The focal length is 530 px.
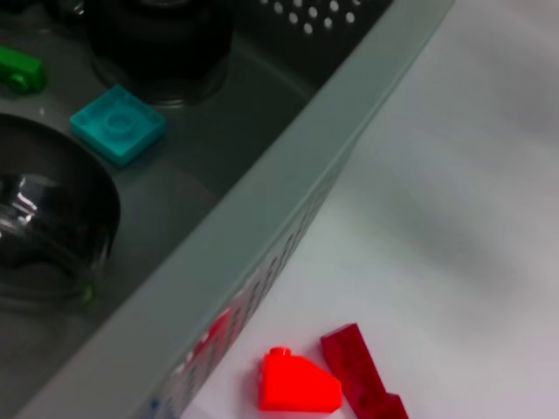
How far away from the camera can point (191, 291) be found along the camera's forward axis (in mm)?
71

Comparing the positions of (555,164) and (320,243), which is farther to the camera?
(555,164)

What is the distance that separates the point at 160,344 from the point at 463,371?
204 mm

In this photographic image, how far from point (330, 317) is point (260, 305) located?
3.2 cm

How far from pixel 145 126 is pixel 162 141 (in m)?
0.013

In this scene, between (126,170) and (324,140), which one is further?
(126,170)

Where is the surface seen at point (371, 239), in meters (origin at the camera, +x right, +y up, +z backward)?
(0.049, -0.013, -0.265)

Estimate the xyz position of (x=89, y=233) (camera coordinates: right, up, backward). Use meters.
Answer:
(-0.062, -0.007, -0.181)

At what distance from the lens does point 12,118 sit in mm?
178

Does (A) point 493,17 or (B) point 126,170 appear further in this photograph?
(A) point 493,17

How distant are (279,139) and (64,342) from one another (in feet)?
0.537

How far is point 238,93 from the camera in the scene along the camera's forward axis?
294 mm

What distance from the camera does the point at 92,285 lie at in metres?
0.186

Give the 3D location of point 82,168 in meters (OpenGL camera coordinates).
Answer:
(-0.065, 0.015, -0.182)

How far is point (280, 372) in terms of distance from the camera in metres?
0.212

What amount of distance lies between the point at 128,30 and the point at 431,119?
0.175 meters

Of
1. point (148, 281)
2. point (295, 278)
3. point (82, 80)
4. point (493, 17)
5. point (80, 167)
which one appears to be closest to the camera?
point (148, 281)

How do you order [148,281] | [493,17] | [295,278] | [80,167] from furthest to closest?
1. [493,17]
2. [295,278]
3. [80,167]
4. [148,281]

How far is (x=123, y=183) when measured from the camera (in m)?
0.254

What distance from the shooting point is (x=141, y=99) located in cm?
27.4

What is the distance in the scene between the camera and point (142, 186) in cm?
25.5

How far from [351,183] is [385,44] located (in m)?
0.178

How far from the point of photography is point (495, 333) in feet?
0.821
